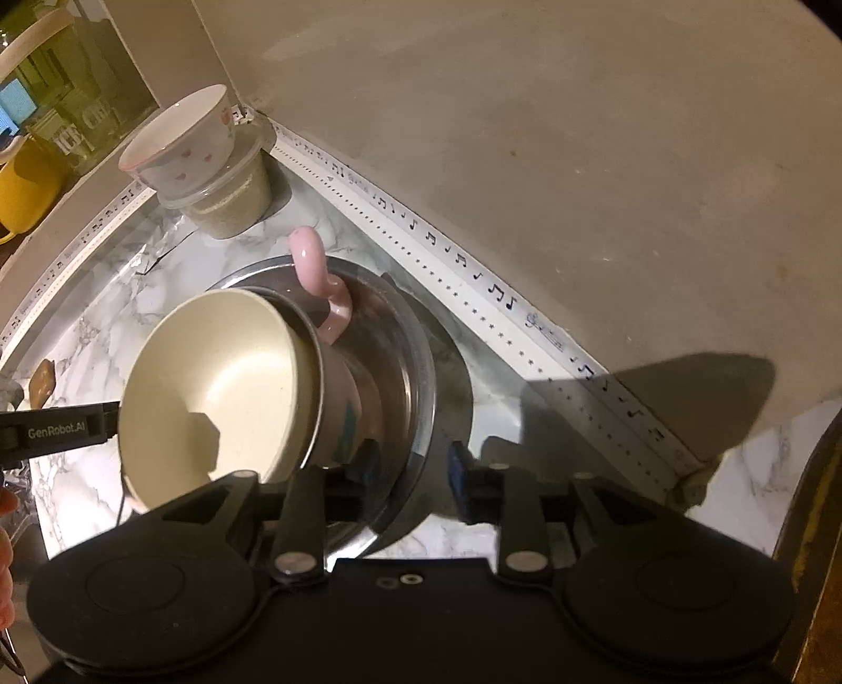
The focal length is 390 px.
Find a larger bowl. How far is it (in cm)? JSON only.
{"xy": [182, 148], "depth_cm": 22.0}
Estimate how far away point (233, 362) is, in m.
0.179
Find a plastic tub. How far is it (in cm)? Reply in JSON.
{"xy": [235, 198], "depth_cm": 29.0}
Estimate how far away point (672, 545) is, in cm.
5.3
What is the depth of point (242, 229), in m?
0.324
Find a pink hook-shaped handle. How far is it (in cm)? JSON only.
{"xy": [308, 250], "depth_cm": 15.6}
